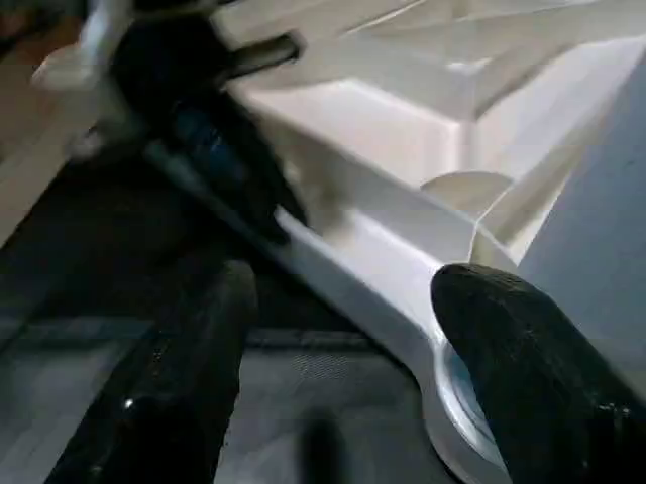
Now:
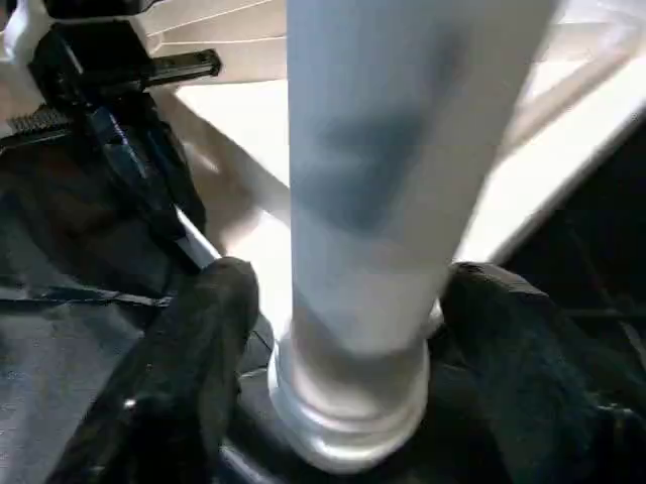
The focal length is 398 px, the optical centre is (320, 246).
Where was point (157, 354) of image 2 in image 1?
on the gripper
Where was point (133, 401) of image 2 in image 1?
on the gripper
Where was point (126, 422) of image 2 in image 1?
on the gripper
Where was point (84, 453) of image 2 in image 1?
on the gripper
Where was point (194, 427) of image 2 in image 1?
on the gripper
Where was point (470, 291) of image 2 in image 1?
on the gripper
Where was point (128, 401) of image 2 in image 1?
on the gripper
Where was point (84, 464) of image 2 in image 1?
on the gripper
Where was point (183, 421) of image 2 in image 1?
on the gripper
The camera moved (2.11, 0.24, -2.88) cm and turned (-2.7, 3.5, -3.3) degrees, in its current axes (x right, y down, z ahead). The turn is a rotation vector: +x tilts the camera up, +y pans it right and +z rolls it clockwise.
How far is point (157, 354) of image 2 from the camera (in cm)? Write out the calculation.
In image 1: it moves with the camera, so can't triangulate
Depth: about 6.4 cm
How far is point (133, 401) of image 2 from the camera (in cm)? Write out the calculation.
In image 1: it moves with the camera, so can't triangulate
Depth: about 5.5 cm
